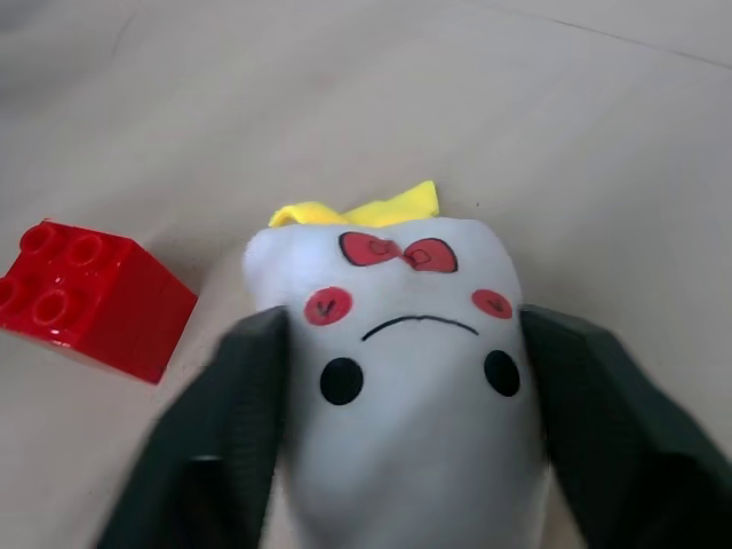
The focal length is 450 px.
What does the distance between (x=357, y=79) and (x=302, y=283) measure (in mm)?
114

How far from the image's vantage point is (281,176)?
0.527ft

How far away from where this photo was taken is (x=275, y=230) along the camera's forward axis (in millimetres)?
111

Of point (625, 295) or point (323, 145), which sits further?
point (323, 145)

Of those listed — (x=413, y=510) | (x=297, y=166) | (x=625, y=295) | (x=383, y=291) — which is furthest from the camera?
(x=297, y=166)

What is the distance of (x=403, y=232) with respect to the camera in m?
0.110

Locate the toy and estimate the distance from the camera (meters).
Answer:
(400, 379), 0.077 meters

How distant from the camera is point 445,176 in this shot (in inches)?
5.96

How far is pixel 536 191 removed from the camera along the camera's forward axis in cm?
14.3

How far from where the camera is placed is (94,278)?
11.0 cm

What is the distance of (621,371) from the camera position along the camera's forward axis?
6.8cm

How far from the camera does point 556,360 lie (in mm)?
82

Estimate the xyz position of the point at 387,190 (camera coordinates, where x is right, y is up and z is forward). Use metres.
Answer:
(0.009, 0.028, 0.152)

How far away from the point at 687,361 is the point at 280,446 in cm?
10.0

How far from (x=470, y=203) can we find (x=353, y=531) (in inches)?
4.07

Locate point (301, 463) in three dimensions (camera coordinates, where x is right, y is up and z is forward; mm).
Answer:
(-10, -34, 81)

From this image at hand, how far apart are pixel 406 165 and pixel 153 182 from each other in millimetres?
93

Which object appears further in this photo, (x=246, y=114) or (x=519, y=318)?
(x=246, y=114)
